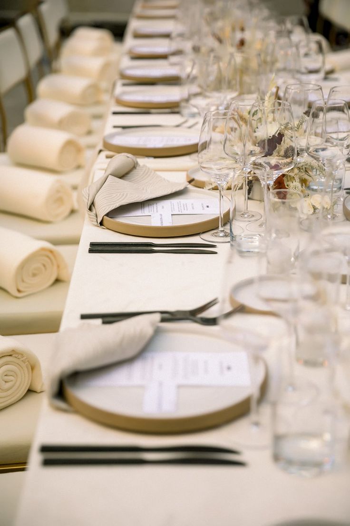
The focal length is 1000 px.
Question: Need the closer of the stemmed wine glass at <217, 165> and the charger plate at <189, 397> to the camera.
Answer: The charger plate

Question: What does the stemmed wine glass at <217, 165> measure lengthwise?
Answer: 0.23 metres

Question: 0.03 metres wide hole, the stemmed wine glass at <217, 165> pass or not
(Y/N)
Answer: N

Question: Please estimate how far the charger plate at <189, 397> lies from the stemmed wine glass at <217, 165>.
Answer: 0.60 metres

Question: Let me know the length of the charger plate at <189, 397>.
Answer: 0.25 metres

